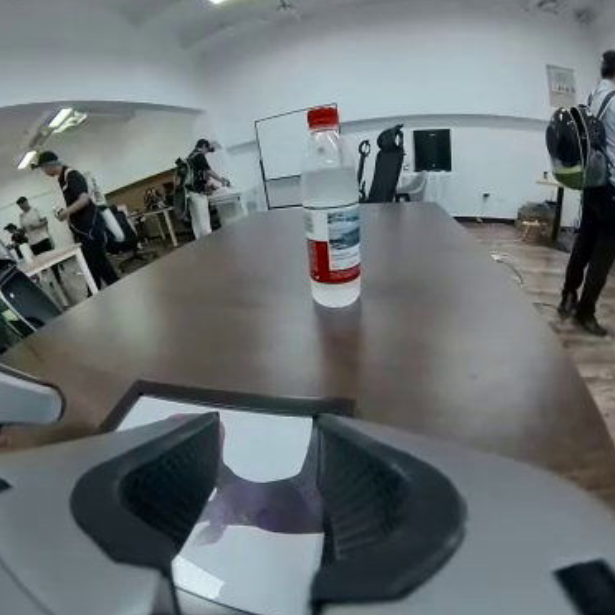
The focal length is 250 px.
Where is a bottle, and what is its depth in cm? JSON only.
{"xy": [331, 235], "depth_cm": 25.9}
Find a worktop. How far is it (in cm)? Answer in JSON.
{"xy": [442, 326], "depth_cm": 23.8}
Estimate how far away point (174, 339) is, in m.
0.303
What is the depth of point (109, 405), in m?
0.213
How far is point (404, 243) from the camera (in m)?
0.475
